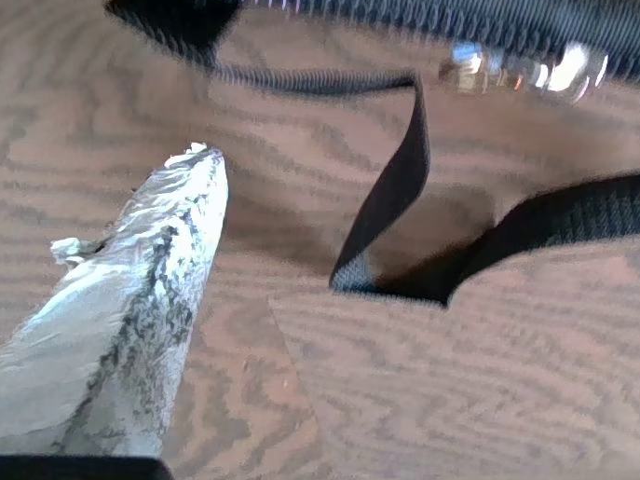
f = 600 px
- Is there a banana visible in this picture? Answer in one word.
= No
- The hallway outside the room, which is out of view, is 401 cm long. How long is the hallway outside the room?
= The hallway outside the room is 401 cm long.
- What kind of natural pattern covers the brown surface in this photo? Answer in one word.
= Woodgrain
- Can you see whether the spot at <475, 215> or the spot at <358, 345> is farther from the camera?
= spot at <358, 345>
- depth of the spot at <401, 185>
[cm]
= 26.4
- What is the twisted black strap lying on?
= The twisted black strap is lying on a brown wooden surface.
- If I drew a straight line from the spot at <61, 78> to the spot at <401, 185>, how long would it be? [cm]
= 16.8
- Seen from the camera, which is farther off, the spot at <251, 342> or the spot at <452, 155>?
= spot at <251, 342>
